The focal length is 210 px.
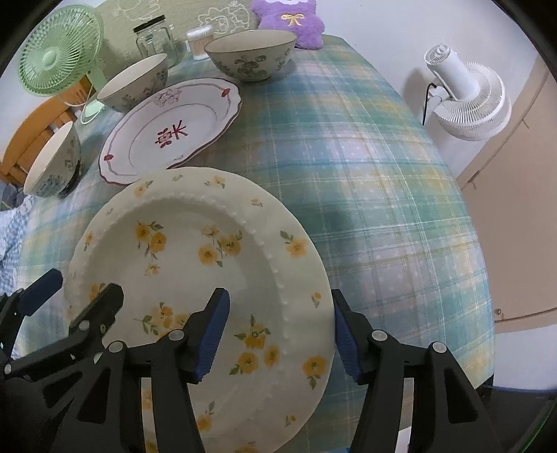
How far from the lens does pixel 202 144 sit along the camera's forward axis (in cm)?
15.7

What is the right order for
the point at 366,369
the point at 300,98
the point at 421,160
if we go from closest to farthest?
1. the point at 366,369
2. the point at 421,160
3. the point at 300,98

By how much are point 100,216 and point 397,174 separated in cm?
26.5

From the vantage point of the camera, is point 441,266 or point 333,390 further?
point 441,266

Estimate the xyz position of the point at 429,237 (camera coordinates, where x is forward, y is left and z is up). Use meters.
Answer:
(0.154, -0.134, 0.001)

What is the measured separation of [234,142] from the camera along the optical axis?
0.200 m

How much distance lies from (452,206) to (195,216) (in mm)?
236

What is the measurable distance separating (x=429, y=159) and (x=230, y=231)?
0.225m

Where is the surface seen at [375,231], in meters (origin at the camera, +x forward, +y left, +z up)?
(0.159, -0.079, 0.005)

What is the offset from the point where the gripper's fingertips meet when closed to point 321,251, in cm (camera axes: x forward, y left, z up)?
(2.6, -3.2, 2.7)

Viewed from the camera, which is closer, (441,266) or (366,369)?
(366,369)

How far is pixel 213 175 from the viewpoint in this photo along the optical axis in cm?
12.7

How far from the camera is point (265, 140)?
0.649ft

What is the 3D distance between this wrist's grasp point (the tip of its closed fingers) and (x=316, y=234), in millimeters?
58

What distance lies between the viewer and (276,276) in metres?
0.106

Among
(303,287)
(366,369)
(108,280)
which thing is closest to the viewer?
(366,369)

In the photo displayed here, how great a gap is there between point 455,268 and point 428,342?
0.071m

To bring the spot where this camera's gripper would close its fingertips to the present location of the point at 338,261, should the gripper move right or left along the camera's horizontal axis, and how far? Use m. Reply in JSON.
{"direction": "right", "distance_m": 0.044}

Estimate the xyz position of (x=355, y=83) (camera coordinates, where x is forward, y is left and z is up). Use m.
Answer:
(0.243, -0.117, 0.231)

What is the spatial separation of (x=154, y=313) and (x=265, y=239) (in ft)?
0.316

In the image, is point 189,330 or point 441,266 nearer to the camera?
point 189,330

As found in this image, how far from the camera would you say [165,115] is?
22.0cm

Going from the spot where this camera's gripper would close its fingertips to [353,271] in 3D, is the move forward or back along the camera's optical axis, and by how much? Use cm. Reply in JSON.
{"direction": "forward", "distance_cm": 1.9}

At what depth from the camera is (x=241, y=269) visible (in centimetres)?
12.4

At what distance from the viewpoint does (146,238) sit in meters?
0.136

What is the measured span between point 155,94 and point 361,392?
39.2cm

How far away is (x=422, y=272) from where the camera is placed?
144 millimetres
